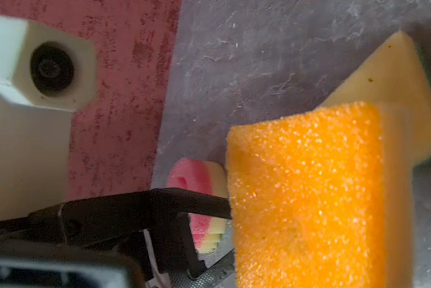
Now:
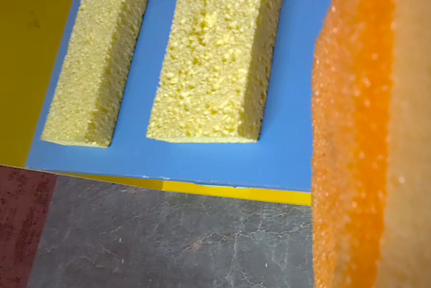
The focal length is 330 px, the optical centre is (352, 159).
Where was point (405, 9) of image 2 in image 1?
moved
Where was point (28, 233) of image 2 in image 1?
[165, 58]
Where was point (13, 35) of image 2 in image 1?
out of view
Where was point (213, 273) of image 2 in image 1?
[332, 11]
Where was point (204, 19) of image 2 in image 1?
out of view
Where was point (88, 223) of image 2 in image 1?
[207, 23]
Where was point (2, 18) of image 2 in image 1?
out of view
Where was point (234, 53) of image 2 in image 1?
out of view
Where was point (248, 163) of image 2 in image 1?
out of view
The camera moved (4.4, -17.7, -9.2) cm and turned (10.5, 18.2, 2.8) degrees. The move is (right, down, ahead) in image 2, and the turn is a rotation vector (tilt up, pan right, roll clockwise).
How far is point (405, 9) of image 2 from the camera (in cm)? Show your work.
Match in image 1: it moved, so can't triangulate
Depth ≈ 5.6 cm
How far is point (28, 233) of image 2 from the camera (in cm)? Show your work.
Match in image 1: (165, 58)
Lens distortion: small, but non-square pixels can throw off triangulation
Depth ≈ 59.7 cm
